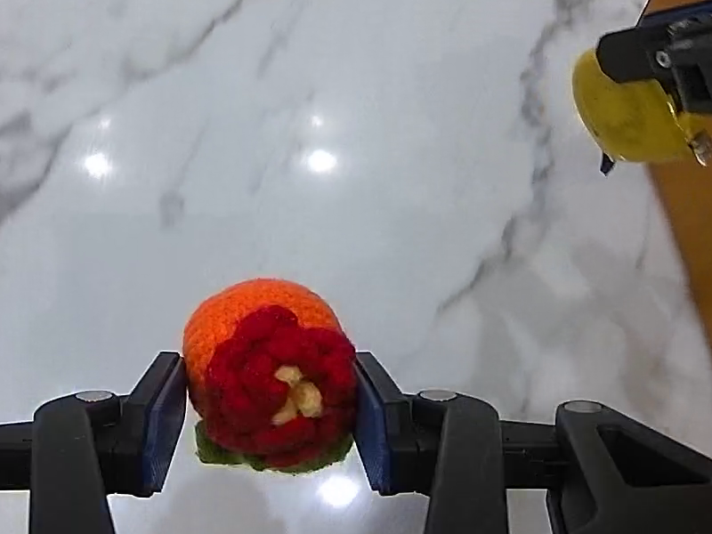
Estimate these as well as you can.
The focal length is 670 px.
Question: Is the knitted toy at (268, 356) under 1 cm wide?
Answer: no

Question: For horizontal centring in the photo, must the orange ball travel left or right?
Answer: right

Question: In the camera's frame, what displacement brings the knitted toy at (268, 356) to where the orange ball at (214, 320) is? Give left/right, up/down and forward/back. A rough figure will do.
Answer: left by 1 cm; up by 0 cm; forward by 1 cm

